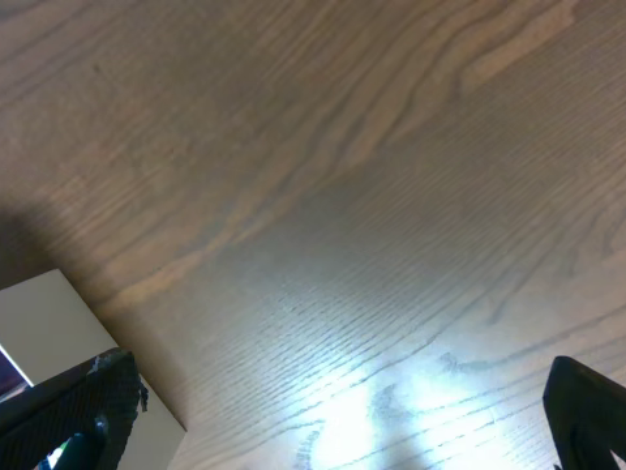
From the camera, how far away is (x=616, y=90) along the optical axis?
12.45 inches

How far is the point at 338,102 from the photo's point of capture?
335mm

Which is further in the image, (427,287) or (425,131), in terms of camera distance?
(427,287)

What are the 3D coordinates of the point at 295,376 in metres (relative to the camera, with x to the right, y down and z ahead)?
(-0.015, 0.127, 0.381)

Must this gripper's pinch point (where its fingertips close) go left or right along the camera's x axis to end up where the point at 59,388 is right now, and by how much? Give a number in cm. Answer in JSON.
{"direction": "left", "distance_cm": 4.9}

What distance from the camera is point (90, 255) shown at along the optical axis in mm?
374

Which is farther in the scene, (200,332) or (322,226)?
(200,332)

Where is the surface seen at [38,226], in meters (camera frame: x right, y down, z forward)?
(-0.234, -0.007, 0.373)

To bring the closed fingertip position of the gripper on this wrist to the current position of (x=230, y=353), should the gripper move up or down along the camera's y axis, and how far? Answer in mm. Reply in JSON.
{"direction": "down", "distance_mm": 71}

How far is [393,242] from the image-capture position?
35.2 cm

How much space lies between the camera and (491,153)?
33.2 centimetres

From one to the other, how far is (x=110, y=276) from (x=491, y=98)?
1.151 feet

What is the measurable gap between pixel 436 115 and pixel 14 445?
327 mm

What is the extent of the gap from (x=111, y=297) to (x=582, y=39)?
0.440 metres

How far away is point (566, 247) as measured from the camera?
0.341 meters

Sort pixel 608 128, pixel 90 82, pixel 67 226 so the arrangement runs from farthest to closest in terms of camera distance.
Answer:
pixel 67 226
pixel 90 82
pixel 608 128

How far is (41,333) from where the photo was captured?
1.064 feet

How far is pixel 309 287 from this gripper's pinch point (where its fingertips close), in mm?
270

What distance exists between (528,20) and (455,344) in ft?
0.880

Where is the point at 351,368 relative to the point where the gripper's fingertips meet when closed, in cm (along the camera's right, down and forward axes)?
(3.0, 8.4, 28.1)

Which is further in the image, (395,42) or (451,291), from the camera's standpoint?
(451,291)

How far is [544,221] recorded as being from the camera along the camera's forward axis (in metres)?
0.339

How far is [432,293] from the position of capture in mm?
357

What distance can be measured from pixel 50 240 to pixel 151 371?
14.4 cm

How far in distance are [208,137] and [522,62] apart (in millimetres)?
256

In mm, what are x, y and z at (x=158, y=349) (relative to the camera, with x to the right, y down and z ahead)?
(-137, 102, 386)

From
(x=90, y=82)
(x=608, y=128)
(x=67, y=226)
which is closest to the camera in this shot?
(x=608, y=128)
